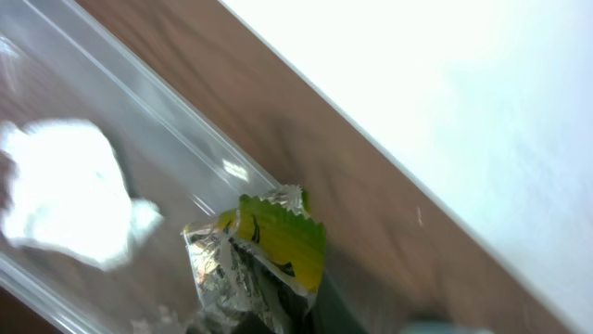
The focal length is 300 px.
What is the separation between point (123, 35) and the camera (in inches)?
12.85

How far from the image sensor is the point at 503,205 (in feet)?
1.33

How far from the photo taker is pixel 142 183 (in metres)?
0.26

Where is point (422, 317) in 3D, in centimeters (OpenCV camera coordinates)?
(14.9, 18.0, 35.9)

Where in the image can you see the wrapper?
[270,250]

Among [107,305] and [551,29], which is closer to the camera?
[107,305]

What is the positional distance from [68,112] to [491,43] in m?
0.41

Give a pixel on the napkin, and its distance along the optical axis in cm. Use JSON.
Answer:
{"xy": [66, 194], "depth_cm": 22.7}

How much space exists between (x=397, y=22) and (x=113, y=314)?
0.38 m

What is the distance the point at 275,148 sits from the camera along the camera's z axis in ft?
1.19

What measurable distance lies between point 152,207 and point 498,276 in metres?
0.50

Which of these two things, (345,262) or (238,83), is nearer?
(345,262)

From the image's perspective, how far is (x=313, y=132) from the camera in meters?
0.40

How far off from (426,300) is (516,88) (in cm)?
26.5

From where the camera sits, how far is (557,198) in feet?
1.20

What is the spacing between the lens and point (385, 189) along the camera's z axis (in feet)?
1.39

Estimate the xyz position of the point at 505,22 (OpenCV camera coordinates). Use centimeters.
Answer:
(20.0, -14.0, 28.8)

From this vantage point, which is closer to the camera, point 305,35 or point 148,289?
point 148,289

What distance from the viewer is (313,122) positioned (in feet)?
1.35
